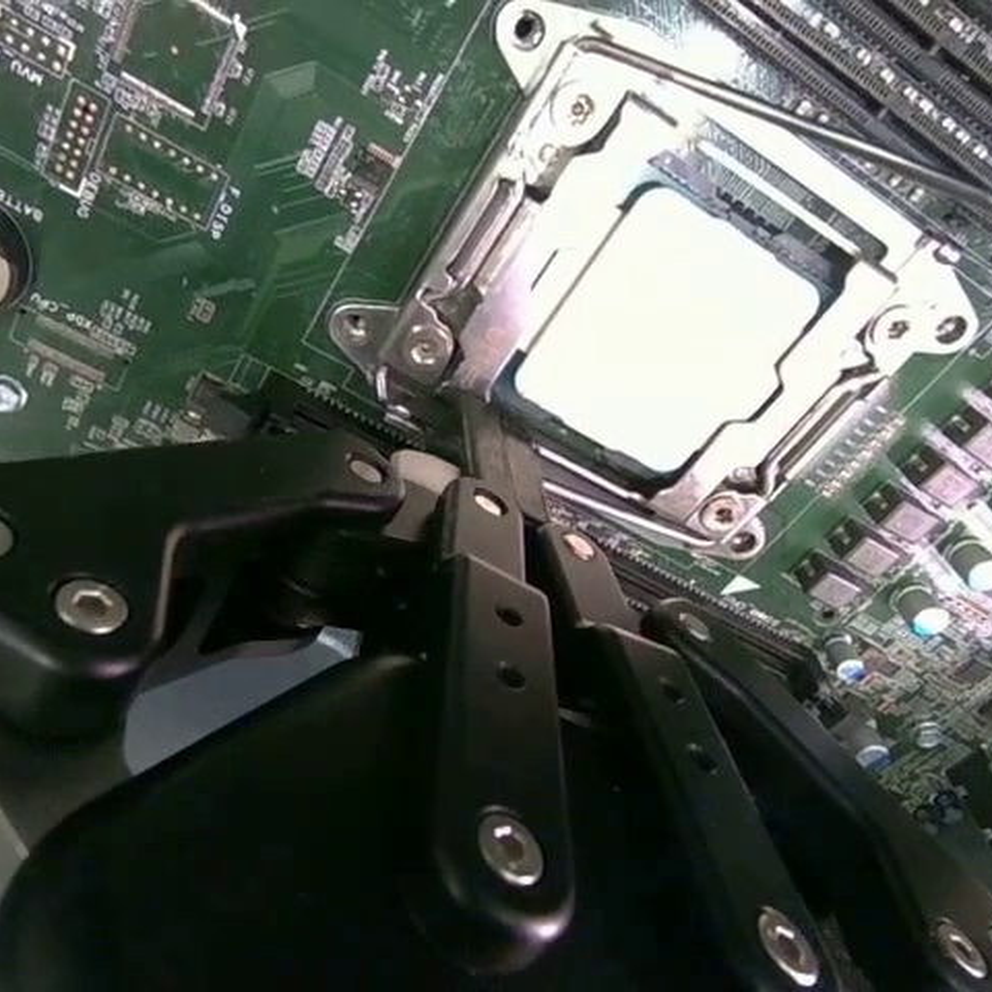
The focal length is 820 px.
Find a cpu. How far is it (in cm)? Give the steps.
Location: (674, 321)
Edges: (600, 440), (743, 235)
Apparent span = √((743 - 600)² + (440 - 235)²) = 250 px
Actual span ≈ 4.3 cm
Depth = focal length × actual span / apparent span = 820 × 4.3 / 250 = 14.1 cm
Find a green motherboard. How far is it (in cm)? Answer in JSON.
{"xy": [242, 184], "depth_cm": 13.9}
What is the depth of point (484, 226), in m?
0.136
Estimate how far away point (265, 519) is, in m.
0.095
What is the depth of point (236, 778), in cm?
6.7
